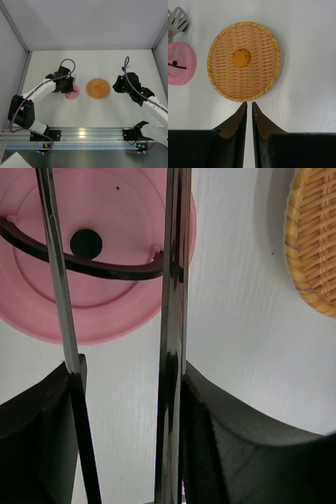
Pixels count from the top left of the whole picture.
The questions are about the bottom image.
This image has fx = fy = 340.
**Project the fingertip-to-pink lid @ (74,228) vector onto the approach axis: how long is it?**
Approx. 63 mm

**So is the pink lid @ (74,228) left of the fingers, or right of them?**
Left

